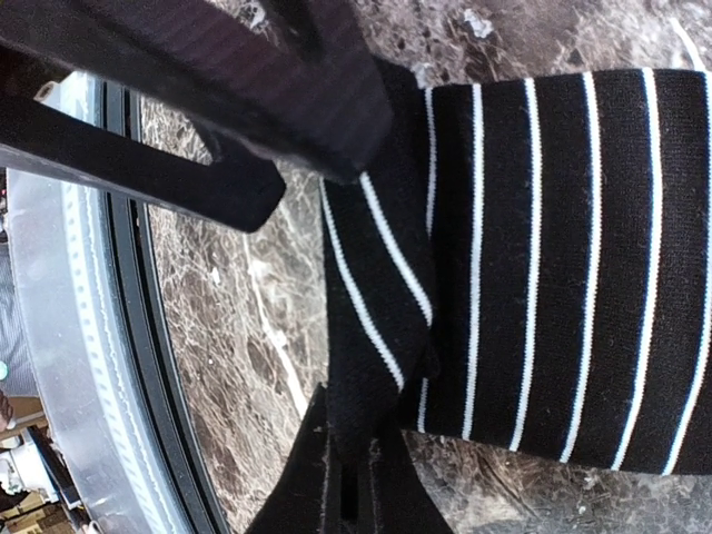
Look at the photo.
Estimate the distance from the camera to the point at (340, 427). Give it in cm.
6.2 centimeters.
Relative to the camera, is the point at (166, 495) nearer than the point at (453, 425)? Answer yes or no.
No.
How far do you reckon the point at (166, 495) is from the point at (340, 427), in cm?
19.9 centimeters.
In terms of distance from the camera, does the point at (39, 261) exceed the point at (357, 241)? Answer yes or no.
Yes.
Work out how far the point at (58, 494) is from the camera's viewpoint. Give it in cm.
56.2 centimeters.
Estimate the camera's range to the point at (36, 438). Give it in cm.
60.4 centimeters.
